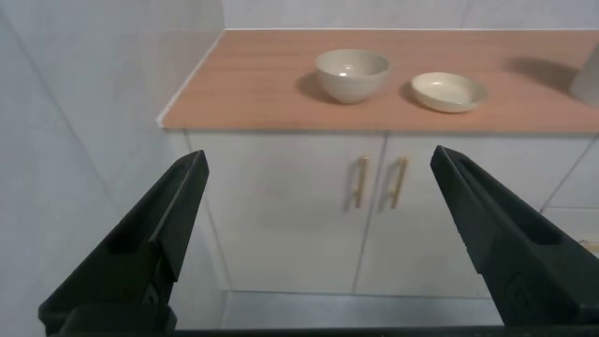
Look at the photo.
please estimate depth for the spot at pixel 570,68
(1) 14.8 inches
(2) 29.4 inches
(2)
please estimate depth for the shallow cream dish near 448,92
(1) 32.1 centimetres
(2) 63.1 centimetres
(2)
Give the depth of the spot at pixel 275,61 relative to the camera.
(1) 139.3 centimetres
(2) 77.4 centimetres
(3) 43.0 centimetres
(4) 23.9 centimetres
(2)
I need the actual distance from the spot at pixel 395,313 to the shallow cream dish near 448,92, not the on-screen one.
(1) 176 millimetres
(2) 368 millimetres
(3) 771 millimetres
(3)
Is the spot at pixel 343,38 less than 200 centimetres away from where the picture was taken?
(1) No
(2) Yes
(2)
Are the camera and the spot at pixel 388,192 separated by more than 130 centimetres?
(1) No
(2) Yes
(1)
